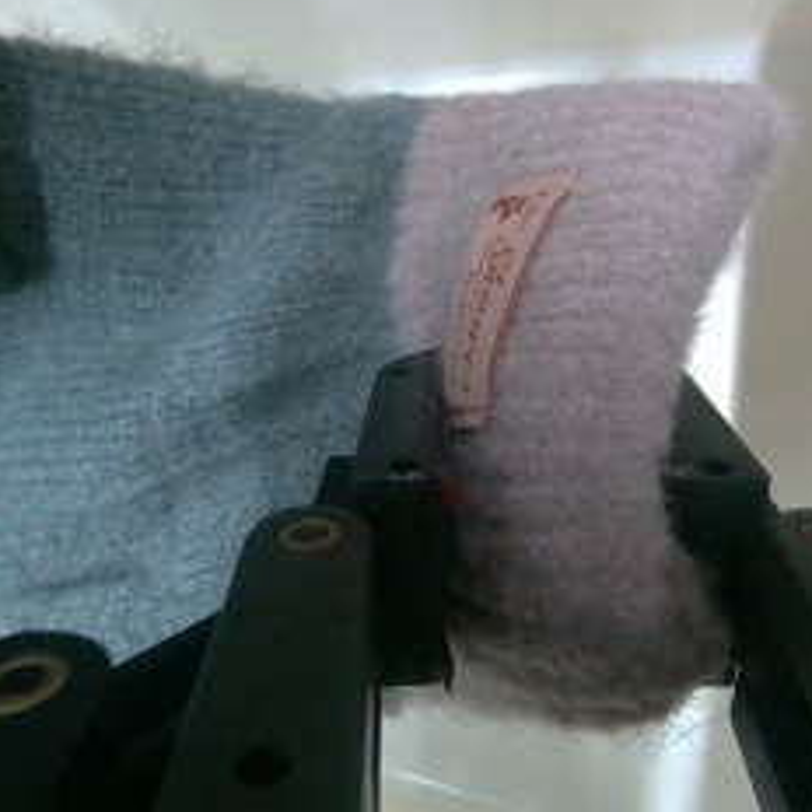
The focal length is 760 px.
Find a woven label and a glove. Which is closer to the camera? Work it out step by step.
Woven label: at (498, 302), depth ≈ 9.3 cm
Glove: at (239, 376), depth ≈ 12.2 cm
Depths: 9.3 < 12.2
Closer: woven label
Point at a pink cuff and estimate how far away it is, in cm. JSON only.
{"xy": [589, 407], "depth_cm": 8.5}
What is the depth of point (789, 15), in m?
0.181
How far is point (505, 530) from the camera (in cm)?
8.6
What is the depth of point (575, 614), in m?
0.082
